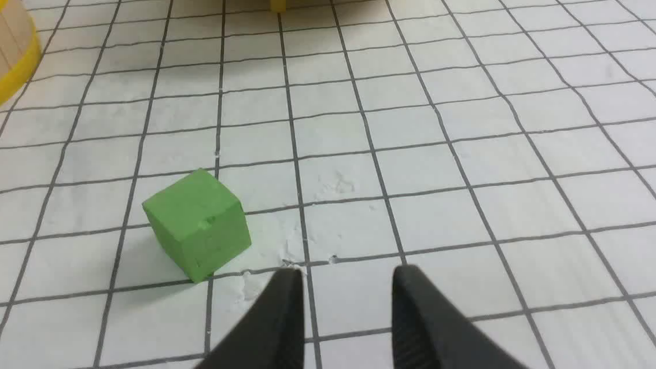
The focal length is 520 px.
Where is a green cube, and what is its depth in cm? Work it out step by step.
Location: (198, 223)
Edge pixels: (174, 182), (225, 264)
Apparent size = √((225 - 174)² + (264 - 182)²) = 97 px
Actual size ≈ 4.8 cm
Distance = focal length × actual size / apparent size = 520 × 4.8 / 97 = 25.7 cm
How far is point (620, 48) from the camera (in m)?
0.39
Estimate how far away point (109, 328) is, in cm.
24.2
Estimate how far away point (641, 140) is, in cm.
31.4
